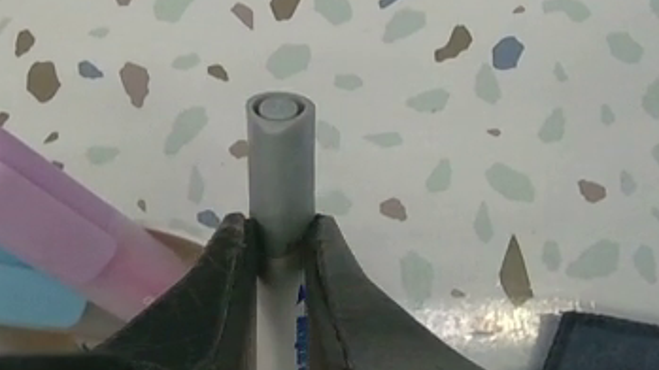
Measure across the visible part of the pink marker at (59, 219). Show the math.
Actual size ~ 2.2 cm
Edge pixels: (30, 263), (82, 186)
Size in pixels = sqrt((82 - 30)**2 + (263 - 186)**2) = 93 px
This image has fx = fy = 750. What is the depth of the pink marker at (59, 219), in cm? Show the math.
Distance = focal length * actual size / size in pixels = 750 * 2.2 / 93 = 17.7 cm
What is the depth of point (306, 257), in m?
0.137
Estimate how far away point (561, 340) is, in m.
0.268
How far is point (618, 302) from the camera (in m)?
0.282
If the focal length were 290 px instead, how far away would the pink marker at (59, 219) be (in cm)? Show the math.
Distance = focal length * actual size / size in pixels = 290 * 2.2 / 93 = 6.9 cm
